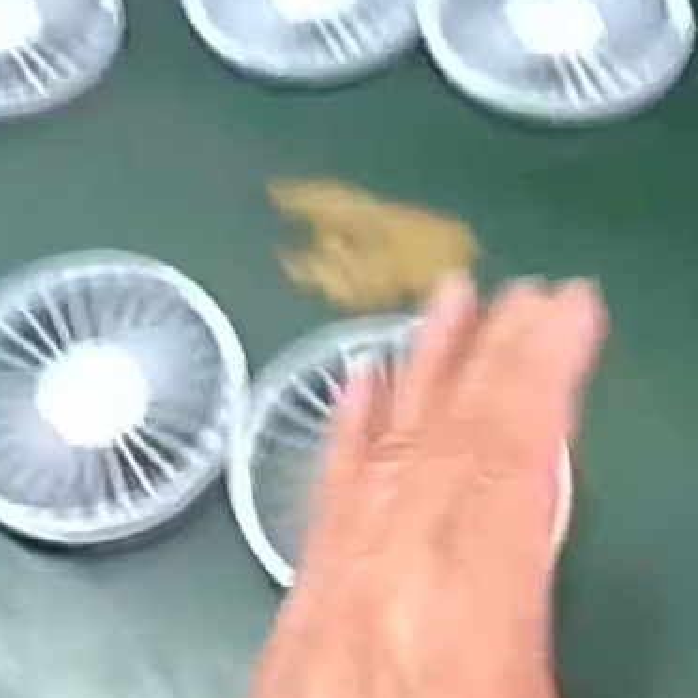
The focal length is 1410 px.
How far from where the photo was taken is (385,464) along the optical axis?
13.21 inches

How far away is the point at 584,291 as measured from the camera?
1.010 ft

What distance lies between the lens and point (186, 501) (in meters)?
0.402

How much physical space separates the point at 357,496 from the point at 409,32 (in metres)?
0.216

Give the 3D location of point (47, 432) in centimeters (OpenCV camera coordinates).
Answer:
(-8.8, 2.4, 40.9)

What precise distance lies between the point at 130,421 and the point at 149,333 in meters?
0.029

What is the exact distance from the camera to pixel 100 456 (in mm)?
407

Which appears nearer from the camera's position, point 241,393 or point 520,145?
point 241,393

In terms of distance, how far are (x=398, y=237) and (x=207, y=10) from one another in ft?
0.402

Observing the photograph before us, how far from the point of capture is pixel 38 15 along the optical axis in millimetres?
508

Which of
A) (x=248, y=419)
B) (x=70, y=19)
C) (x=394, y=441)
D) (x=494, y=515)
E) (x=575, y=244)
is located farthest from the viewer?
(x=70, y=19)

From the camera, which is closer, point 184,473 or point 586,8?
point 184,473

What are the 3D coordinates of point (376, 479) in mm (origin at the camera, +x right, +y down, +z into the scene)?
(6, 30, 334)

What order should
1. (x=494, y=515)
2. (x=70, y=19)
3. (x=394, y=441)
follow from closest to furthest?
(x=494, y=515)
(x=394, y=441)
(x=70, y=19)

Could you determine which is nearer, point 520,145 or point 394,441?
point 394,441

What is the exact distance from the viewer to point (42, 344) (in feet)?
1.388

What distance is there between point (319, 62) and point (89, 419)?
159 millimetres

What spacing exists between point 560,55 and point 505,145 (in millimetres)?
36

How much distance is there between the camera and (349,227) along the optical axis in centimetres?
44.9

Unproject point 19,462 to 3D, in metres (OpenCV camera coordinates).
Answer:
(-0.095, 0.033, 0.405)

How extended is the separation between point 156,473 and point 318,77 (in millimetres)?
163

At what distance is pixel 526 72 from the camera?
0.478 m

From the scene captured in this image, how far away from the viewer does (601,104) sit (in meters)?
0.473
